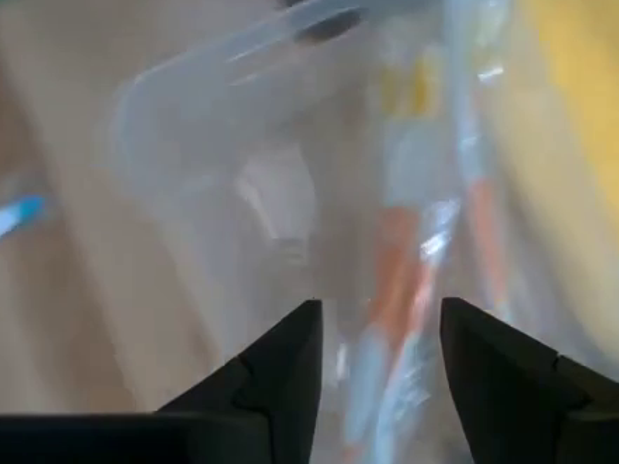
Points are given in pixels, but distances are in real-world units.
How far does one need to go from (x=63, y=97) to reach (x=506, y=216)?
0.227 m

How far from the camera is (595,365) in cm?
21.3

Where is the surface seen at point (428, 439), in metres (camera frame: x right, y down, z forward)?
(0.060, 0.105, 0.223)

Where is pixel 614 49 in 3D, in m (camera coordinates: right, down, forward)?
(0.143, -0.086, 0.201)

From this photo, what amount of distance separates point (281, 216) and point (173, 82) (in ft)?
0.280

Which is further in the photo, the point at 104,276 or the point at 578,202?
the point at 104,276

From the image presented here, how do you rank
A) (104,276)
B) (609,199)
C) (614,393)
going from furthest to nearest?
(104,276), (609,199), (614,393)

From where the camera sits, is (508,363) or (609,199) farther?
(609,199)

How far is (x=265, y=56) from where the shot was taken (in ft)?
0.740

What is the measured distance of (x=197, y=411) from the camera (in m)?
0.057

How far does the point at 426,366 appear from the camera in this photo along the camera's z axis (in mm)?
222

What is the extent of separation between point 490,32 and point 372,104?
6.7cm

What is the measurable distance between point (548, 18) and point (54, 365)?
0.298m

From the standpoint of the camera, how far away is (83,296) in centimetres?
23.6

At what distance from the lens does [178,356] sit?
0.233 m

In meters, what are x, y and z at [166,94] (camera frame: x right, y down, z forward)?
(-0.070, -0.068, 0.230)

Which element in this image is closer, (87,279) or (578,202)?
(578,202)

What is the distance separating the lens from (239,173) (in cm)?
22.8

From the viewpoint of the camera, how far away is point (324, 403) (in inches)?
8.93

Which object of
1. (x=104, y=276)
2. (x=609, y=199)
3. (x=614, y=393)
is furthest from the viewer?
(x=104, y=276)

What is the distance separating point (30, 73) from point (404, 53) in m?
0.186

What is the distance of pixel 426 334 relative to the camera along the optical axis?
22.1cm

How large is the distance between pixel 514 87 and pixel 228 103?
0.140 meters
